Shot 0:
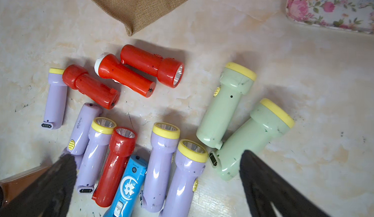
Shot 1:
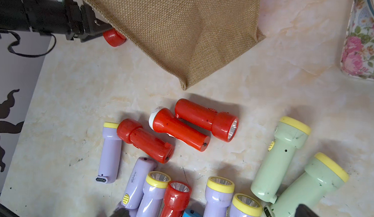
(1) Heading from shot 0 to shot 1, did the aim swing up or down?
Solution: up
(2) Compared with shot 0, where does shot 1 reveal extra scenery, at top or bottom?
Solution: top
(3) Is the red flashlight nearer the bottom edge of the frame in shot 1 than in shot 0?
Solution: yes
